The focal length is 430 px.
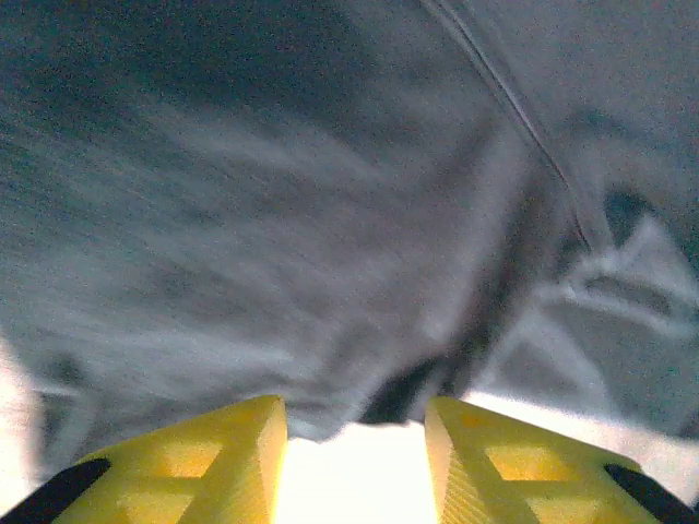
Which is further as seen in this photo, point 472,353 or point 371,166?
point 472,353

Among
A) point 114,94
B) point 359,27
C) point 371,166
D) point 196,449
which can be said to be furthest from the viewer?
point 371,166

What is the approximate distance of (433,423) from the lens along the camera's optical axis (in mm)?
86

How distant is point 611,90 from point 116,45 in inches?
7.66

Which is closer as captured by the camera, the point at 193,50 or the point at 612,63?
the point at 193,50

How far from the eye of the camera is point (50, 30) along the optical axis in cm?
9.5

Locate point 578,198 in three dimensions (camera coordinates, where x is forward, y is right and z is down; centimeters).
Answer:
(20.6, 11.2, -3.1)

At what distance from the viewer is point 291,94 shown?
125mm

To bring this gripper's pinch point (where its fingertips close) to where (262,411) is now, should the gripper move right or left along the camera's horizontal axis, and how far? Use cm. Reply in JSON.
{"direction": "left", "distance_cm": 1.8}

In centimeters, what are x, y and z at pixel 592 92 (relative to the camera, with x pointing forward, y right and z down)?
(18.3, 10.6, -7.4)

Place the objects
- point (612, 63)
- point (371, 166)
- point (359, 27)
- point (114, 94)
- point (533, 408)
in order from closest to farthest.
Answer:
1. point (114, 94)
2. point (359, 27)
3. point (371, 166)
4. point (612, 63)
5. point (533, 408)

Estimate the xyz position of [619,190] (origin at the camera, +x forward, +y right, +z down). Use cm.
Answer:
(22.0, 14.1, -3.7)

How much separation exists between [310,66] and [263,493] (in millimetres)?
111

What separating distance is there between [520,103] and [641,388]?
29.4cm

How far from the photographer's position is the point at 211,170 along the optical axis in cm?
12.4

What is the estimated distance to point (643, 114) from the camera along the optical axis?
0.672 feet

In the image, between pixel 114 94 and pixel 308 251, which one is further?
pixel 308 251

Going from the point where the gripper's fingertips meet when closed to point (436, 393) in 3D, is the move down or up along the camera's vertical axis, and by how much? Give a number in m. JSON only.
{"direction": "down", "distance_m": 0.032}

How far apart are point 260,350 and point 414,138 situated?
95 mm

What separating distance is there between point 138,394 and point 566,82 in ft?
0.662

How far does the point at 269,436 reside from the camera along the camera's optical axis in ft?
0.258

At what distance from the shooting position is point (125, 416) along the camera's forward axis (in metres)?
0.142

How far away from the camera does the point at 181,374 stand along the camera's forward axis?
146mm

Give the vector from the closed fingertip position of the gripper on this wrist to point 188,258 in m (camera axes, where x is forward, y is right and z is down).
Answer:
(0.038, -0.051, -0.035)

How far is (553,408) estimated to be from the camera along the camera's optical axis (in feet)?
0.930

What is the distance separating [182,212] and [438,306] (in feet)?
0.382

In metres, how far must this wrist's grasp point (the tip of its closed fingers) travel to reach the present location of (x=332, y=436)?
0.111
